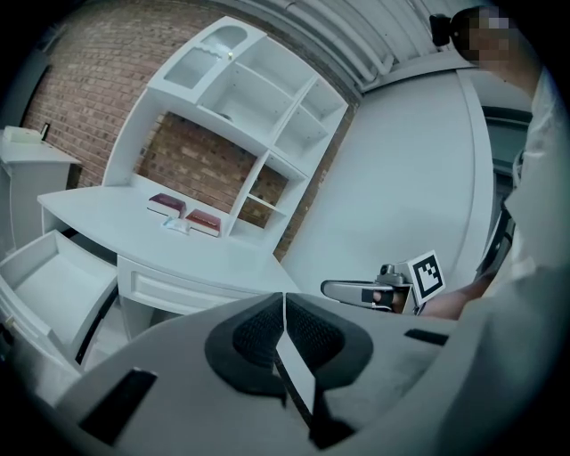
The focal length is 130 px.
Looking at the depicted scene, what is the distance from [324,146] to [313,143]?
0.423 ft

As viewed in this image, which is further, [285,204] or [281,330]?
[285,204]

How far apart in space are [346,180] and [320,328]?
3.596 ft

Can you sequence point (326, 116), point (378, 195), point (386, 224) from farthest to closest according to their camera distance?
1. point (326, 116)
2. point (378, 195)
3. point (386, 224)

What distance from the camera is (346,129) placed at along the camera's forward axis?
3.614ft

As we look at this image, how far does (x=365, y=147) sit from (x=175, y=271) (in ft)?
4.43

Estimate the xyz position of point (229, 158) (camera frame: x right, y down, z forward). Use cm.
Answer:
(-36.5, -46.2, 80.1)

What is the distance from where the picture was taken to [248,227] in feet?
2.99

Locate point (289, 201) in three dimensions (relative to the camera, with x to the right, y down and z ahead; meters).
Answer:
(0.034, -0.159, 0.820)

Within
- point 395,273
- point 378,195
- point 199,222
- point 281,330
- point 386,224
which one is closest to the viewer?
point 281,330

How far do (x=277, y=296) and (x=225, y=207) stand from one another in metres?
0.91

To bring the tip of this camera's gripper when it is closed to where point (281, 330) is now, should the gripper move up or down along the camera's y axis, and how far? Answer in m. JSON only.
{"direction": "down", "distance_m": 0.035}

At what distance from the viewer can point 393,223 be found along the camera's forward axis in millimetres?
619

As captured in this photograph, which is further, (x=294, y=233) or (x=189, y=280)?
(x=294, y=233)

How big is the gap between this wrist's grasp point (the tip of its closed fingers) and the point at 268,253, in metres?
0.67

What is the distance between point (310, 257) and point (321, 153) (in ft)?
2.42

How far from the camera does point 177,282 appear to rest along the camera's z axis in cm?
28.6

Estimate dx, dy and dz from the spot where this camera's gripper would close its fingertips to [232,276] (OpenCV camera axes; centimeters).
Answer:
(-17.1, 10.3, 28.8)

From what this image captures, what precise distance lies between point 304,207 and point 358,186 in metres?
0.48

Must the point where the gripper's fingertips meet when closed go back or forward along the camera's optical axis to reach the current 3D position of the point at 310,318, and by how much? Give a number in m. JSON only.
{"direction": "back", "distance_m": 0.035}

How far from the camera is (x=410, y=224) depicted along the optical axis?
1.784ft

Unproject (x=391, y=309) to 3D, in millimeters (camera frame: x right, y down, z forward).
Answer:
(154, 118, 145)

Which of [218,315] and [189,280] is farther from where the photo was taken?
[189,280]

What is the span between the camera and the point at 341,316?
0.07 m

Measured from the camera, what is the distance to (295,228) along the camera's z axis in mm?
1202

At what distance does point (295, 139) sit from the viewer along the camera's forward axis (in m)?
0.87

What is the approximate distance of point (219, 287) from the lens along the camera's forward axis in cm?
34.3
